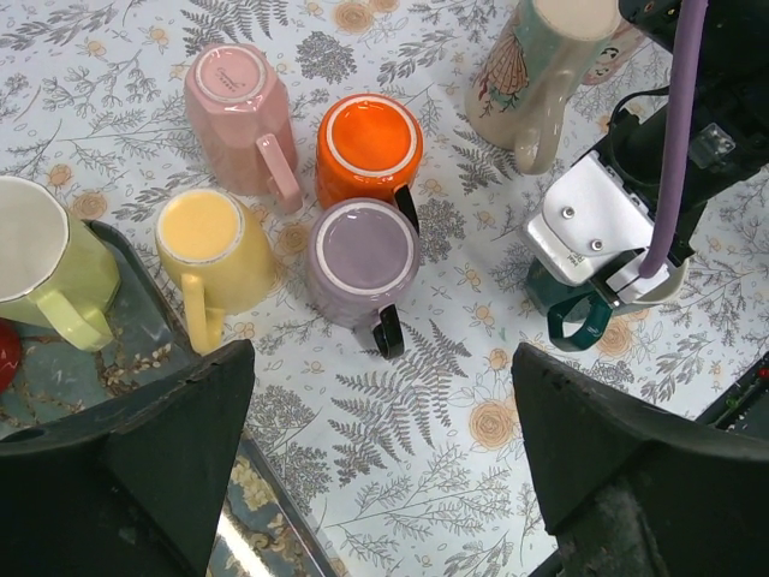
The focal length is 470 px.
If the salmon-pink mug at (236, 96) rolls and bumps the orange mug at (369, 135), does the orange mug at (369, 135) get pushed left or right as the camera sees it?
right
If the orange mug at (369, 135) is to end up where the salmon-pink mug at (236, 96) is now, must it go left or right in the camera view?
left
